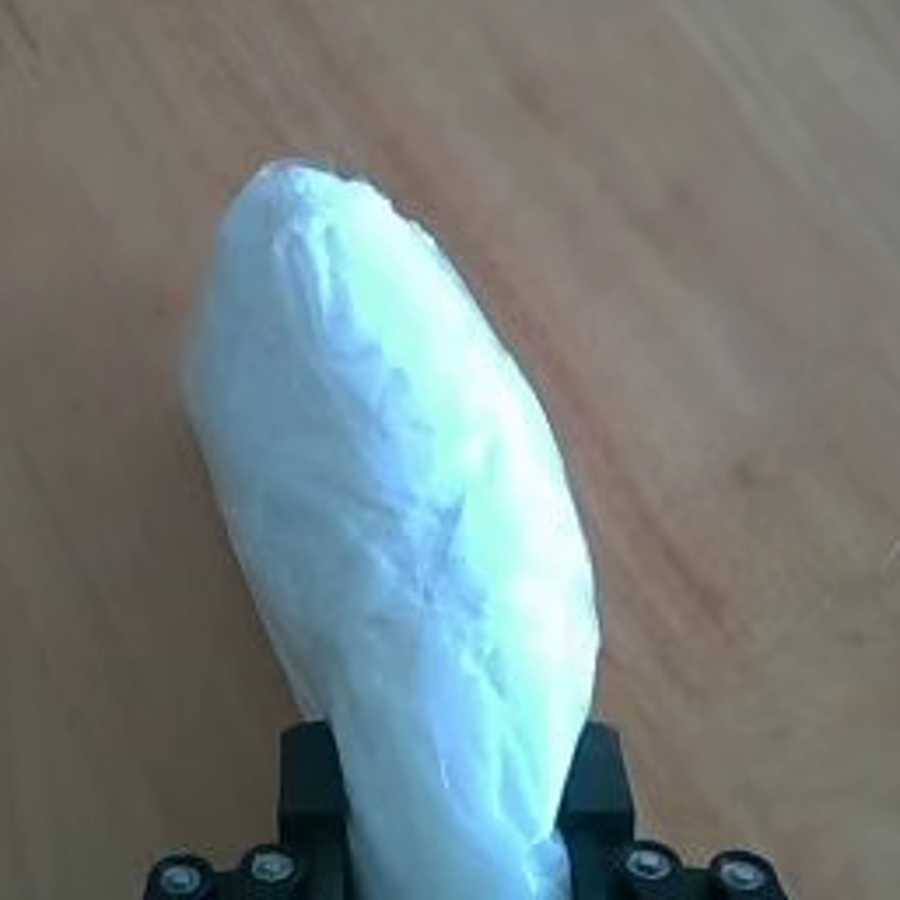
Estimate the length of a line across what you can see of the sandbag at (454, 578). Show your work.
True size ≈ 4.1 cm
Edges: (268, 631), (585, 541)
Apparent size = √((585 - 268)² + (631 - 541)²) = 330 px
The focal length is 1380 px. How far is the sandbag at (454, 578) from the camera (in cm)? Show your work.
Distance from the camera = focal length · true size / apparent size = 1380 · 4.1 / 330 = 17.1 cm
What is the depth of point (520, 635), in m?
0.157
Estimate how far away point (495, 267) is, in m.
0.236
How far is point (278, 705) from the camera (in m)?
0.204
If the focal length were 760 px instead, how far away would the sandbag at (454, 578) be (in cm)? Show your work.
Distance from the camera = focal length · true size / apparent size = 760 · 4.1 / 330 = 9.4 cm
